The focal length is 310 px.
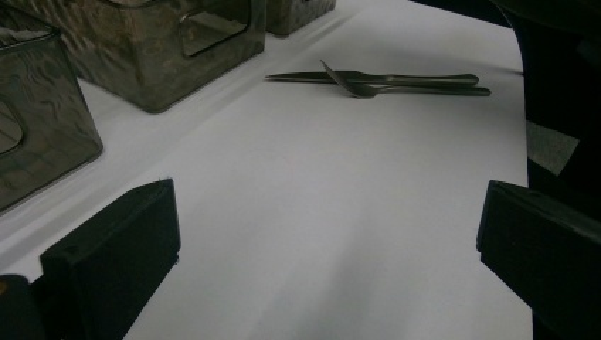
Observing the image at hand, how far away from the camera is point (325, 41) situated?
358 millimetres

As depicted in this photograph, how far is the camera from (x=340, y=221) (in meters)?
0.187

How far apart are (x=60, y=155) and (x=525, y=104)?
0.402 m

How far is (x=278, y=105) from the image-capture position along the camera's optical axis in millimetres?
261

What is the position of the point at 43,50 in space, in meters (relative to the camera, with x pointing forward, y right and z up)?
(0.144, -0.121, 0.057)

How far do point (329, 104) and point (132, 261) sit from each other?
0.743 ft

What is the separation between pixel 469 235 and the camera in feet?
0.629

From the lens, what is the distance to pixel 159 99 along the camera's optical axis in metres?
0.225

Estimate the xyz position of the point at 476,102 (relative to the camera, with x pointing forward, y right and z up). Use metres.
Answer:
(0.307, 0.177, 0.068)

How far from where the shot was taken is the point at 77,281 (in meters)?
0.054

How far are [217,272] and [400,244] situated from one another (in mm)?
104

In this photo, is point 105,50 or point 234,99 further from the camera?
point 234,99

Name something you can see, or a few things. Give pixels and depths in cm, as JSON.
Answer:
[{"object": "fork", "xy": [411, 89], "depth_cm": 30.4}, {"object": "knife", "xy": [369, 78], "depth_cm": 30.4}]

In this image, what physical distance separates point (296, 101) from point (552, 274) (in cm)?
22.7

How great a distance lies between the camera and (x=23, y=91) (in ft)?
0.473

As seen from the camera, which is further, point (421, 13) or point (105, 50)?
point (421, 13)

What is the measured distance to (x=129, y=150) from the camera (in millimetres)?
205

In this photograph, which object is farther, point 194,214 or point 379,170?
point 379,170
